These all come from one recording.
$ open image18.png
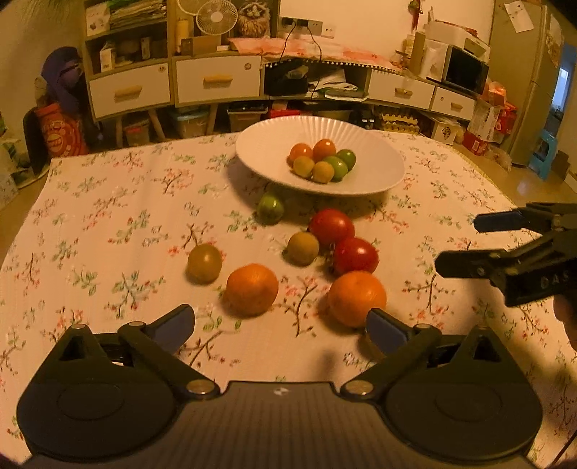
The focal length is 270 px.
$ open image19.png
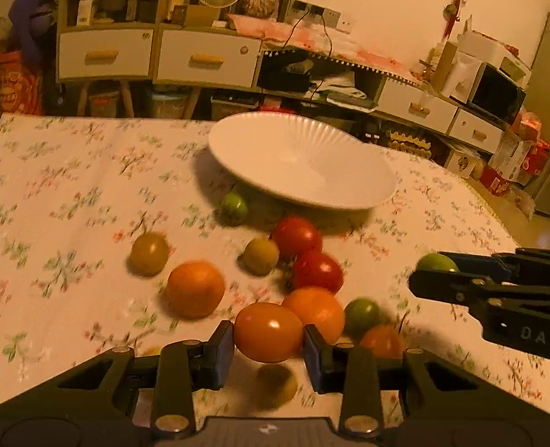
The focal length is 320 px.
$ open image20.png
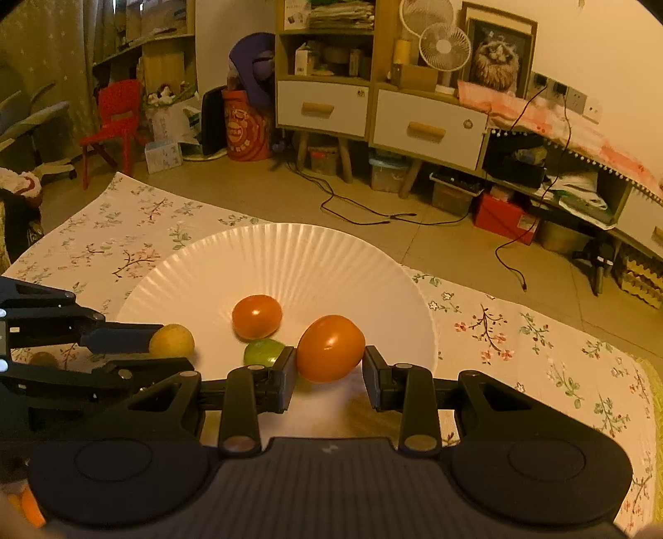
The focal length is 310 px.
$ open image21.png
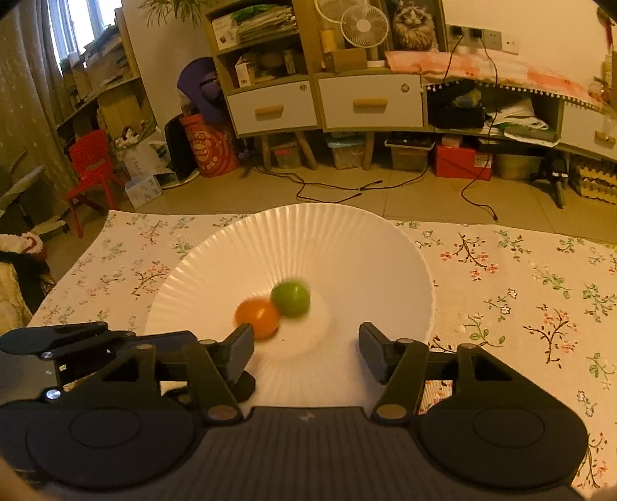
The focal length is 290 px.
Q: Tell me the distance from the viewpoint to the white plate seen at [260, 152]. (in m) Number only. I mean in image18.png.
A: 0.320
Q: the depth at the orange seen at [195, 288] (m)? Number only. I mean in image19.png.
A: 0.186
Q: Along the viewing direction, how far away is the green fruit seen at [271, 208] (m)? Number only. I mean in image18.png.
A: 0.255
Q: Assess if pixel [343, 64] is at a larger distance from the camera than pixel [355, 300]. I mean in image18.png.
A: Yep.
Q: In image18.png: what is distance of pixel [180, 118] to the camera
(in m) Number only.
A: 1.050
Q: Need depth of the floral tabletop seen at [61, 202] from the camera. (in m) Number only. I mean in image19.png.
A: 0.250
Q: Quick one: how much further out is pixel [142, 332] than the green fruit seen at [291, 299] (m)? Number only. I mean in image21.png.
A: 0.034
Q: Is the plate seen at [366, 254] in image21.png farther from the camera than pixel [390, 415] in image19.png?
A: Yep.
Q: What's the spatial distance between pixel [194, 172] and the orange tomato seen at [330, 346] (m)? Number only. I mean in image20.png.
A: 1.363
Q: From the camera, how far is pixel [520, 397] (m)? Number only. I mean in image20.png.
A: 0.066
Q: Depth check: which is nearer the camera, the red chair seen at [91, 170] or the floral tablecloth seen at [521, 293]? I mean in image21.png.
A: floral tablecloth
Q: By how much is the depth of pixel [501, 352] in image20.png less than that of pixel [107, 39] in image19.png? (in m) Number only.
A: 0.679
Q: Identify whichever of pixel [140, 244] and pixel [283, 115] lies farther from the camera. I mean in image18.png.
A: pixel [283, 115]
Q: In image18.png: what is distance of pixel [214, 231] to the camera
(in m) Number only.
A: 0.251
